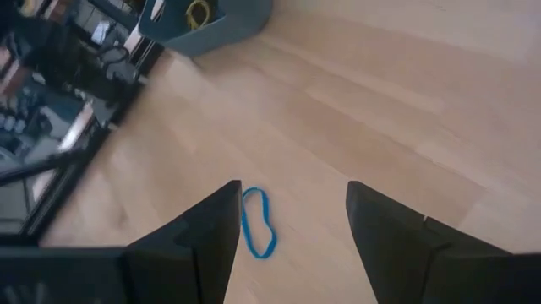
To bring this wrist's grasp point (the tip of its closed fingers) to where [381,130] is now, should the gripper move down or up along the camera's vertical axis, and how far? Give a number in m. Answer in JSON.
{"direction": "up", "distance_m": 0.037}

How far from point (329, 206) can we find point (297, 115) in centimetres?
10.4

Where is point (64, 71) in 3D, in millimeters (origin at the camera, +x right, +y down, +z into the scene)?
(-328, -128, 437)

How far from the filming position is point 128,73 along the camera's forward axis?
1.690ft

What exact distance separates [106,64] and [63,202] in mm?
291

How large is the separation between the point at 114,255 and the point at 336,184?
22.6 centimetres

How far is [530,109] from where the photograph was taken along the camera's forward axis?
18.6cm

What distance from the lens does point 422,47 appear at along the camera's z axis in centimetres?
24.2

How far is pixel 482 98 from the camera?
20.4cm

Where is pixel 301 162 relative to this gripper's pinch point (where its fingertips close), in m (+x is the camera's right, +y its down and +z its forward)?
(0.021, -0.007, 0.165)

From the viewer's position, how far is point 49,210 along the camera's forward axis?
54.5 cm

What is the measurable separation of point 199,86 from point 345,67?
0.744ft

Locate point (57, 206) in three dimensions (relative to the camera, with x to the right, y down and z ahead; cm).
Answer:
(-42.7, 11.2, 54.9)

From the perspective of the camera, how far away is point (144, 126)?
0.469 m

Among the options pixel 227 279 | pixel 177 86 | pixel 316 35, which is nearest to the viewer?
pixel 227 279

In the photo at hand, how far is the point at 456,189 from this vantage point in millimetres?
195

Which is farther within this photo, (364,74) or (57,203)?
(57,203)

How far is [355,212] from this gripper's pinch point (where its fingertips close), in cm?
2.3

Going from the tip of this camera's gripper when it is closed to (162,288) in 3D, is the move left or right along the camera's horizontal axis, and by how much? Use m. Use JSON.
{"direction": "left", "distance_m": 0.028}

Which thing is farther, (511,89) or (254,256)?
(254,256)

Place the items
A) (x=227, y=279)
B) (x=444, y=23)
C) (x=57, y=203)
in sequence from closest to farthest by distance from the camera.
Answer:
(x=227, y=279)
(x=444, y=23)
(x=57, y=203)

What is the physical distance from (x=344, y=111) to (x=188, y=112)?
0.241 meters

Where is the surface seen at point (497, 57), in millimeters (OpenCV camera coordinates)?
(174, -72, 207)

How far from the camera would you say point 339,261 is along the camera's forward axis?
22.3 cm

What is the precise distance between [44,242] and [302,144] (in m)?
0.584

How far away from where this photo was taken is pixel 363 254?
0.302 ft

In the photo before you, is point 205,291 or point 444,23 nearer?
point 205,291
